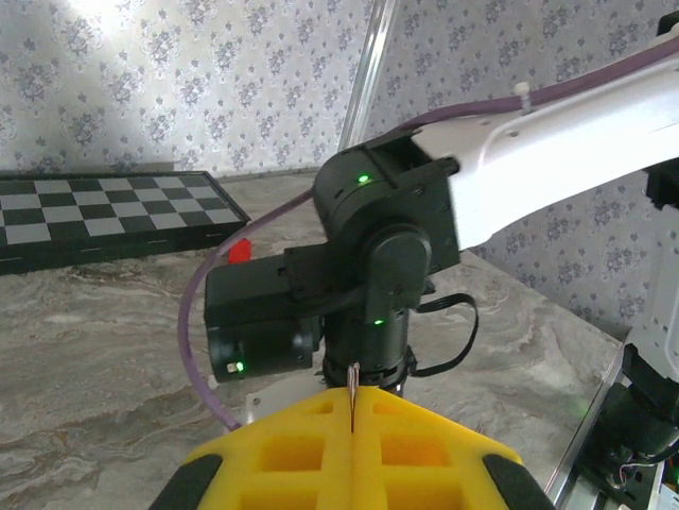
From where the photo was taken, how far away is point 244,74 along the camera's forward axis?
780 millimetres

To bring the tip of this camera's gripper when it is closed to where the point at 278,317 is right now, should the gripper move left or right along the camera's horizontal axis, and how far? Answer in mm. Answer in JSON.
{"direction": "left", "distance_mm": 39}

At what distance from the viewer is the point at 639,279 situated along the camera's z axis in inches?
28.30

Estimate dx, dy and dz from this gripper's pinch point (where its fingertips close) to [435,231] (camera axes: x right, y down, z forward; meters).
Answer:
(0.045, -0.048, 0.121)

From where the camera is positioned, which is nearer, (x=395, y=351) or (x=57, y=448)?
(x=395, y=351)

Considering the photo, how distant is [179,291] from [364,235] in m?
0.389

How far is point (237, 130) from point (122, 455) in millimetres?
641

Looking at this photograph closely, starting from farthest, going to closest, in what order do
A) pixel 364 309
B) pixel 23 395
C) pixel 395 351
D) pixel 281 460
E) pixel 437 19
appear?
pixel 437 19, pixel 23 395, pixel 395 351, pixel 364 309, pixel 281 460

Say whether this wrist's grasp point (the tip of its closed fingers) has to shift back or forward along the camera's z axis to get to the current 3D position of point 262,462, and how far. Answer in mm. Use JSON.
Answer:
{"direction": "back", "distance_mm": 26}

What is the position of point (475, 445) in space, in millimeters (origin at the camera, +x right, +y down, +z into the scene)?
(21, 30, 65)

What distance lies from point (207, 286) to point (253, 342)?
42mm

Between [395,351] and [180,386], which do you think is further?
[180,386]

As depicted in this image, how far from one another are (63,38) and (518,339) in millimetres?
767

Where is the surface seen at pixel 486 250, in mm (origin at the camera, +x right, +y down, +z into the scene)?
(307, -12, 901)

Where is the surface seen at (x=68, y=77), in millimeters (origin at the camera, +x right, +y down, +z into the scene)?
(-391, -252, 582)

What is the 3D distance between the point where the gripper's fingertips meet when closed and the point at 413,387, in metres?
0.416

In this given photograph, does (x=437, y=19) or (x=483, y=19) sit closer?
(x=483, y=19)

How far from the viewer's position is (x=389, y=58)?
961 millimetres

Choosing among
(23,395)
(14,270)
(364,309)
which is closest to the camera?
(364,309)

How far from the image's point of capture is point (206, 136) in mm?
784

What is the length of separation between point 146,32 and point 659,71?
0.666 m

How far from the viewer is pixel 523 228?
83.8cm

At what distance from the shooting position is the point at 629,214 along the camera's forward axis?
71.0cm

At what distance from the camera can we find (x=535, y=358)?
591 millimetres

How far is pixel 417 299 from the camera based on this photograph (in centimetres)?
22.2

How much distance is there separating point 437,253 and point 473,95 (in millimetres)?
739

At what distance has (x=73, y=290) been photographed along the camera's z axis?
47.6 centimetres
